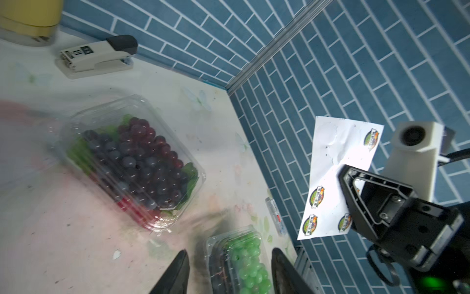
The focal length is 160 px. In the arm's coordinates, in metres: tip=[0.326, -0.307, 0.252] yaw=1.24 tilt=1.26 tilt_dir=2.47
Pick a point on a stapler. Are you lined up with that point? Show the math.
Stapler: at (100, 57)
Spot straight below the gripper: (105, 274)
Gap right in the picture ≈ -0.142 m
Gap up in the picture ≈ 0.309 m
Picture right, in the arm's axes = (cos(yaw), sin(yaw)) = (cos(1.24), sin(1.24)) = (0.325, 0.946)
Picture up, in the arm's axes = (-sin(yaw), cos(yaw)) = (-0.946, 0.325)
Move = gap right × picture right + gap up × picture up = -0.142 × (0.325, 0.946) + 0.309 × (-0.946, 0.325) = (-0.338, -0.034) m
Target = tip + move = (0.326, -0.307) + (-0.338, -0.034) = (-0.012, -0.341) m
Distance to move = √((-0.338)² + (-0.034)²) = 0.340 m
Lined up (within 0.02 m)? 0.340 ≥ 0.02, so no
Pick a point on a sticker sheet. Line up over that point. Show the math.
Sticker sheet: at (346, 140)
Spot straight below the gripper: (105, 274)
Gap right in the picture ≈ 0.085 m
Gap up in the picture ≈ 0.089 m
Picture right, in the arm's axes = (cos(yaw), sin(yaw)) = (cos(1.24), sin(1.24)) = (0.325, 0.946)
Picture up, in the arm's axes = (-sin(yaw), cos(yaw)) = (-0.946, 0.325)
Move = gap right × picture right + gap up × picture up = 0.085 × (0.325, 0.946) + 0.089 × (-0.946, 0.325) = (-0.057, 0.109) m
Target = tip + move = (0.326, -0.307) + (-0.057, 0.109) = (0.269, -0.198) m
Distance to move = √((-0.057)² + 0.109²) = 0.123 m
Already lined up (within 0.02 m)? 0.123 ≥ 0.02, so no
